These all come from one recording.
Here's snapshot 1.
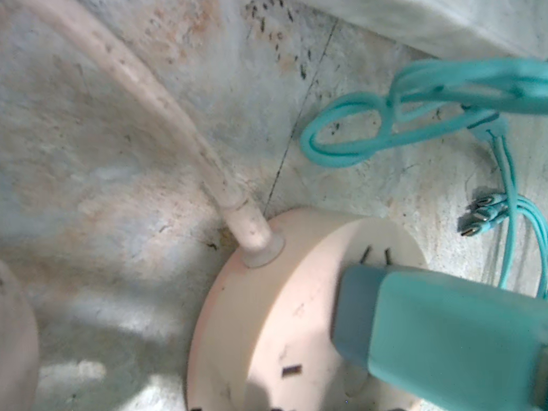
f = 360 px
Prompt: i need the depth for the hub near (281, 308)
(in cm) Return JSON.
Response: {"result_cm": 9.4}

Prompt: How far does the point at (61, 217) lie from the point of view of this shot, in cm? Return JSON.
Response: {"result_cm": 8.1}

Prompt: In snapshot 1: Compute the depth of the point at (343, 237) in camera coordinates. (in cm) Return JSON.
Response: {"result_cm": 10.7}

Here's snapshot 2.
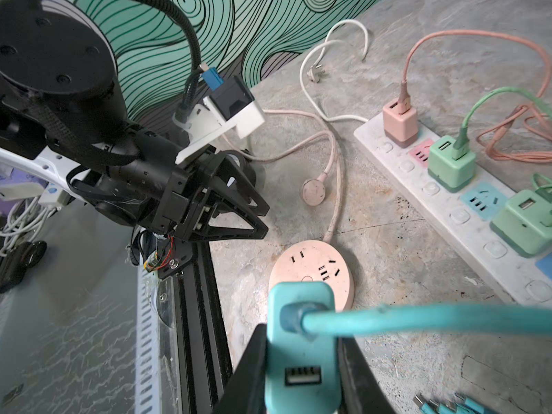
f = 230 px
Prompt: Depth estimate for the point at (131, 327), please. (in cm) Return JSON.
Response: {"result_cm": 39.2}

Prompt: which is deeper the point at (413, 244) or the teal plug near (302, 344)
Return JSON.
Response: {"result": "point at (413, 244)"}

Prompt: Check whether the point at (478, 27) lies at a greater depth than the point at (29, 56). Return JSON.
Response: {"result": true}

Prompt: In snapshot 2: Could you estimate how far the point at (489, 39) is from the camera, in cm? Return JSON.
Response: {"result_cm": 35.3}

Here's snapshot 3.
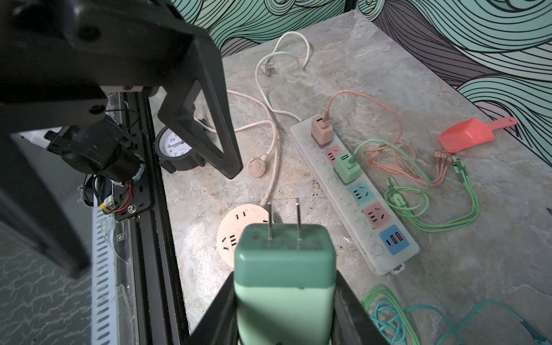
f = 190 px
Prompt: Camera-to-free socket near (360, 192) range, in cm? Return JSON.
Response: {"result_cm": 34.4}

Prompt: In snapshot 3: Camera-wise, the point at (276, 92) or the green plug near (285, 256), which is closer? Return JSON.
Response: {"result": "green plug near (285, 256)"}

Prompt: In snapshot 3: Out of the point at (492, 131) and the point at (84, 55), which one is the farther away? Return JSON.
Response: {"result": "point at (492, 131)"}

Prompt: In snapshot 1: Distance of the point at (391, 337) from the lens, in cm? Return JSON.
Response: {"result_cm": 9.4}

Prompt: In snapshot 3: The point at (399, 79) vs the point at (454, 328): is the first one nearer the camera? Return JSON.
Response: {"result": false}

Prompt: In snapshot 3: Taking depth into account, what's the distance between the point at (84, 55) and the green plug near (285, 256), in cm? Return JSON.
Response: {"result_cm": 12.6}

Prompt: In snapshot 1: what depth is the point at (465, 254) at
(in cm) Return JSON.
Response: {"result_cm": 23.9}

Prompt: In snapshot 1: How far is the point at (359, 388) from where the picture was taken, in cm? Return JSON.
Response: {"result_cm": 11.6}

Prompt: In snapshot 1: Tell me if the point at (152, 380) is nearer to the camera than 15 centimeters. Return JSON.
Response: {"result": true}

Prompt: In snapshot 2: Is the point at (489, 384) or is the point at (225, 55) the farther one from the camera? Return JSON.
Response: {"result": "point at (225, 55)"}

